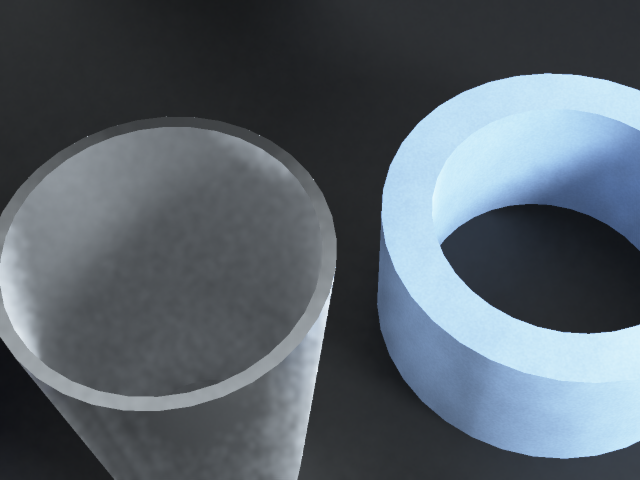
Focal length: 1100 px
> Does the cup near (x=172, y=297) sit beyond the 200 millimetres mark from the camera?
yes
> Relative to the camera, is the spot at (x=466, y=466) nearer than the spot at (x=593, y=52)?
yes
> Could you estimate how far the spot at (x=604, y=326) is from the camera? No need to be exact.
340 millimetres
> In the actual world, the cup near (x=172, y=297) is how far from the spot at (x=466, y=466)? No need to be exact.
97 millimetres
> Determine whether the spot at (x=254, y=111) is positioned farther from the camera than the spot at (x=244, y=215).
yes
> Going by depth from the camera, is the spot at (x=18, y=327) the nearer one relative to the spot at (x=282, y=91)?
yes
